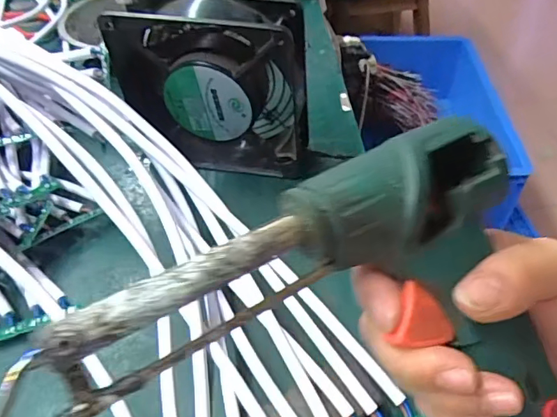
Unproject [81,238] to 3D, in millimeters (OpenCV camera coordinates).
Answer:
(-126, 19, 337)

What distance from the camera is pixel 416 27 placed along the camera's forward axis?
1459 millimetres

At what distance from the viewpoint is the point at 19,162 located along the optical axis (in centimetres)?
35.7

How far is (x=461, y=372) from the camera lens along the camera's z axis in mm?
175

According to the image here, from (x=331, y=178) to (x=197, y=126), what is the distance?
19.7cm

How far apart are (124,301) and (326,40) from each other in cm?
42.7

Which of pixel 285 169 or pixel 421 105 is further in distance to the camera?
pixel 421 105

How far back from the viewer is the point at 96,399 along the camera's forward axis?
143 mm

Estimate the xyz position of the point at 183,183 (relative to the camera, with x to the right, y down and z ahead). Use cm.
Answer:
(-5.3, -1.5, 29.1)

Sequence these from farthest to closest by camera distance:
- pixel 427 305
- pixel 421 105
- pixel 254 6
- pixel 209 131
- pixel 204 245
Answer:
pixel 421 105 → pixel 209 131 → pixel 254 6 → pixel 204 245 → pixel 427 305

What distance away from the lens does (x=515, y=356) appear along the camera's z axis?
0.191m

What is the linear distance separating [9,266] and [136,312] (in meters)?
0.138

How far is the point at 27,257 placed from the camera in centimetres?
32.1

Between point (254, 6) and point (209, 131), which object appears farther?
point (209, 131)

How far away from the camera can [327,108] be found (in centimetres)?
42.5

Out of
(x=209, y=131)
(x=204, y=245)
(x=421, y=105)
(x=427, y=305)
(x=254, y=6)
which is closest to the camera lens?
(x=427, y=305)

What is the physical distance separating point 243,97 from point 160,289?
19.6cm

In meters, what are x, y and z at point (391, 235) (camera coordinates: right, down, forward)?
(0.040, 0.009, 0.171)

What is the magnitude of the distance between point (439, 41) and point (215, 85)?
1.006 meters

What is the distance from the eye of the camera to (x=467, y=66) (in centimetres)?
115.1

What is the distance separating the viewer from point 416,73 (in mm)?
1166

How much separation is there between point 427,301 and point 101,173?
18.5cm

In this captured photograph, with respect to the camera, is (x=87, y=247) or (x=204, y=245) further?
(x=87, y=247)
